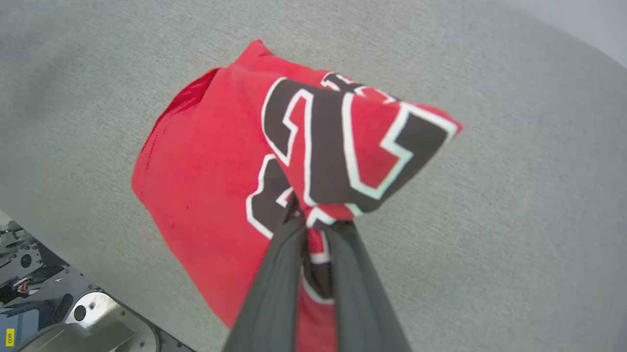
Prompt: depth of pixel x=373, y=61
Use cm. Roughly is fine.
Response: 25 centimetres

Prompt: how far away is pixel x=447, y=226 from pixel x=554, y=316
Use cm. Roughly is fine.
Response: 13 centimetres

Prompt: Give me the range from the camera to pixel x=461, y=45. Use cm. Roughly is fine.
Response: 26 centimetres

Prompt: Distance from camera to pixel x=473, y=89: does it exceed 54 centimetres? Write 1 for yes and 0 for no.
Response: 0

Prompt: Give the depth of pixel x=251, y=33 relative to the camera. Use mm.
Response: 255 millimetres

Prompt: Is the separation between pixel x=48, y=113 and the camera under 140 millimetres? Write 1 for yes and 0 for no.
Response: 0

